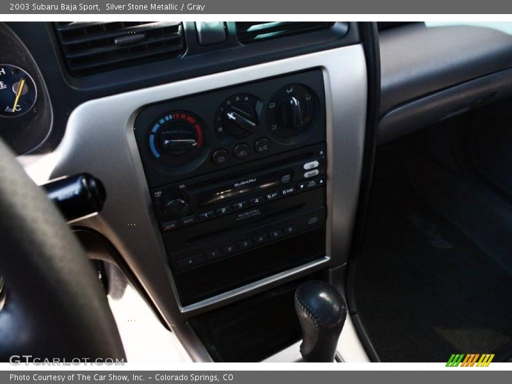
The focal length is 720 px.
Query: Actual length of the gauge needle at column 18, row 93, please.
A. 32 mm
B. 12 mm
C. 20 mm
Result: A.
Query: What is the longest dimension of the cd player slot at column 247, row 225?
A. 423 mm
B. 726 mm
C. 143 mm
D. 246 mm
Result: C.
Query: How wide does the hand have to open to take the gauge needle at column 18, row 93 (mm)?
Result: 4 mm
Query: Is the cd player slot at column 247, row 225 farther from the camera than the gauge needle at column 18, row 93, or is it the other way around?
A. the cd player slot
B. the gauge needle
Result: A.
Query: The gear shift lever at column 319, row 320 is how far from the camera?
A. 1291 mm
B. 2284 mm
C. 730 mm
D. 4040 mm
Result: C.
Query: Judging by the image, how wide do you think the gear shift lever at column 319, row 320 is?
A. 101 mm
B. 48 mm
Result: B.
